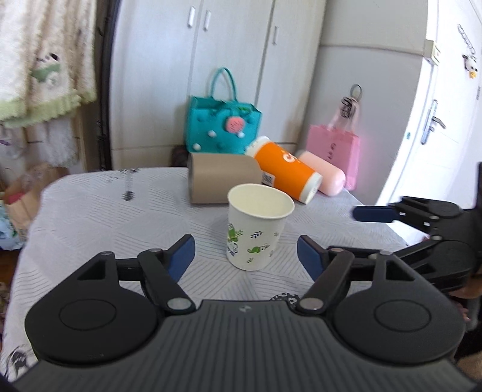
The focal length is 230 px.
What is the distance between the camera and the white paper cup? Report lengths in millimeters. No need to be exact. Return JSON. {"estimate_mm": 222}
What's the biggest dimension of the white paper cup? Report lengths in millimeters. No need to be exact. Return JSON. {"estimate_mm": 97}
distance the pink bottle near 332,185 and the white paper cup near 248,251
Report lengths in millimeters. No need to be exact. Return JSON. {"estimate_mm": 263}
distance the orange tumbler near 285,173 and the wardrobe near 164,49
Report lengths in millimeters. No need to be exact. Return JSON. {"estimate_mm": 759}
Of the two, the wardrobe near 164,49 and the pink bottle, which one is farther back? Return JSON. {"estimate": "wardrobe"}
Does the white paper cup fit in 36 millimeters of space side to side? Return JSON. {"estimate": false}
